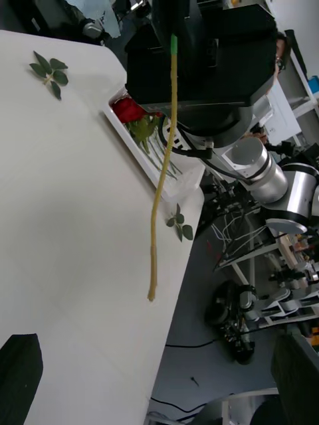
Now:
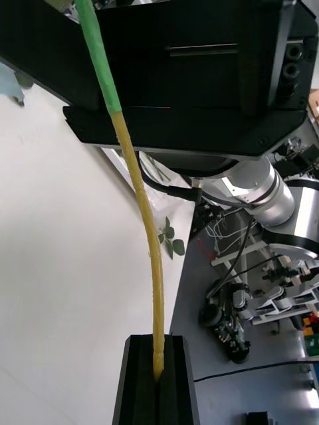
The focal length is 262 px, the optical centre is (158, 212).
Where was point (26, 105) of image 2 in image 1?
[62, 99]
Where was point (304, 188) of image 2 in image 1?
[296, 172]
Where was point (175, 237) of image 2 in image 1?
[185, 223]
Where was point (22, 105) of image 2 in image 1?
[59, 98]
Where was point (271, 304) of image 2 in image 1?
[277, 306]
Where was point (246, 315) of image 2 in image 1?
[252, 316]
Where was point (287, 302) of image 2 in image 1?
[293, 304]
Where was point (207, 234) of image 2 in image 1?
[216, 236]
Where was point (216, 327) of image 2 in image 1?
[222, 325]
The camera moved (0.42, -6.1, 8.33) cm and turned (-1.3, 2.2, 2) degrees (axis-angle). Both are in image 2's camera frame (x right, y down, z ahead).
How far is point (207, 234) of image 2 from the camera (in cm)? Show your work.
In image 1: (216, 236)
Lens distortion: small
With the camera's turn undone = (216, 236) rotated by (1.3, -2.2, -2) degrees = (206, 228)
Shift in y = 228 − 234 = -6 px, too small to triangulate
Estimated depth ≈ 322.7 cm
